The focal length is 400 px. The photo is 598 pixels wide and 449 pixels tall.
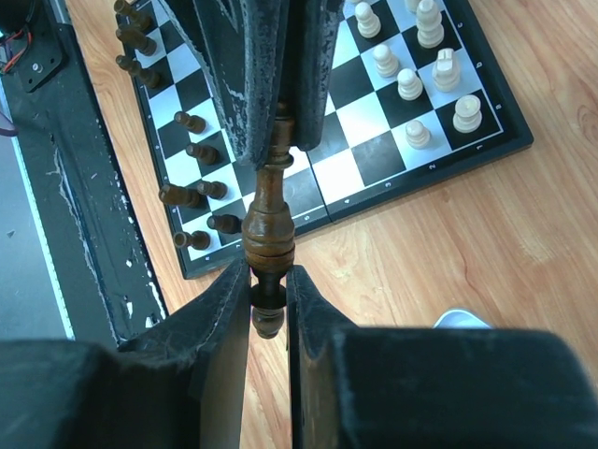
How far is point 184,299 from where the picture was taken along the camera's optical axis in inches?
14.34

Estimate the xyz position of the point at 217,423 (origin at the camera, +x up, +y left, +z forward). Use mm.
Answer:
(-36, 15, 73)

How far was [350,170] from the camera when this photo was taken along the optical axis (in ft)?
0.974

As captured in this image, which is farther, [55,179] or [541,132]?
[55,179]

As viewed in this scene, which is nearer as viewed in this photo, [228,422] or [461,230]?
[228,422]

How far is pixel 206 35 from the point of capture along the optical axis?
0.349 ft

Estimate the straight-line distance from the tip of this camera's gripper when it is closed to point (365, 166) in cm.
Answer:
16.6

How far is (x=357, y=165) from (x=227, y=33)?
0.206 m

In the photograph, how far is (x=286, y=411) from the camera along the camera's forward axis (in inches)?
12.66

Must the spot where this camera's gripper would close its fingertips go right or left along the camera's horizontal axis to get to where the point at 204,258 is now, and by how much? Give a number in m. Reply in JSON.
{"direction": "left", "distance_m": 0.070}

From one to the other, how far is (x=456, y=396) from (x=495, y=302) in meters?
0.272

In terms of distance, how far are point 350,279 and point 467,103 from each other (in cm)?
14.6

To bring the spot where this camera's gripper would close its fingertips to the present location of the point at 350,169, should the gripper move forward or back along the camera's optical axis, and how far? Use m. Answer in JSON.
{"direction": "forward", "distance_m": 0.148}

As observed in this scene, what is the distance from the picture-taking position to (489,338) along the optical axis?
1.34 inches

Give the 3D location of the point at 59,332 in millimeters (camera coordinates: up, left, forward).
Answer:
(-116, 257, 418)

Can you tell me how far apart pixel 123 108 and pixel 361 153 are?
0.857 ft

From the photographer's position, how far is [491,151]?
0.264m

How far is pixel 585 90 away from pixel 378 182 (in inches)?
5.55

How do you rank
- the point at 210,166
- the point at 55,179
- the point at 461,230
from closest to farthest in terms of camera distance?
1. the point at 461,230
2. the point at 210,166
3. the point at 55,179

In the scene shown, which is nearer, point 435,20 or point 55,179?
point 435,20

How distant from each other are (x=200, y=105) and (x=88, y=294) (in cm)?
22.6

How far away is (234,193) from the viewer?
332mm

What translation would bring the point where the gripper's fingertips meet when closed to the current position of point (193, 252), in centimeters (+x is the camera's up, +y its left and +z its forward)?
(-0.6, 7.9, 19.4)

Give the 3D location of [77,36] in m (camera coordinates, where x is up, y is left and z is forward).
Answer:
(0.213, 0.251, 0.439)

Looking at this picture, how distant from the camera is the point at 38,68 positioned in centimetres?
44.4

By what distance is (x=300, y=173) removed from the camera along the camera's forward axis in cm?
31.2

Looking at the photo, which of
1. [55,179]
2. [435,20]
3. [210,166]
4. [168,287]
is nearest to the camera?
[435,20]
